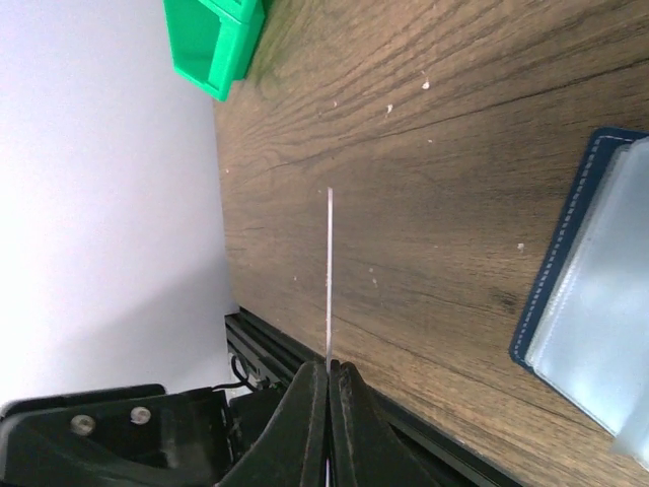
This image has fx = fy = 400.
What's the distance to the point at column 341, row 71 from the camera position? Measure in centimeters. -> 29 centimeters
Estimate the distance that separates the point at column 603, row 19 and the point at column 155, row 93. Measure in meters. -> 0.65 meters
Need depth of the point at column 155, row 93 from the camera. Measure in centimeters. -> 65 centimeters
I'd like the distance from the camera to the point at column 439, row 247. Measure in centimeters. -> 22 centimeters
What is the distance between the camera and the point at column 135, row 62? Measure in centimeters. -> 63 centimeters
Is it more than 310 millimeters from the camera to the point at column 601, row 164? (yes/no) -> no
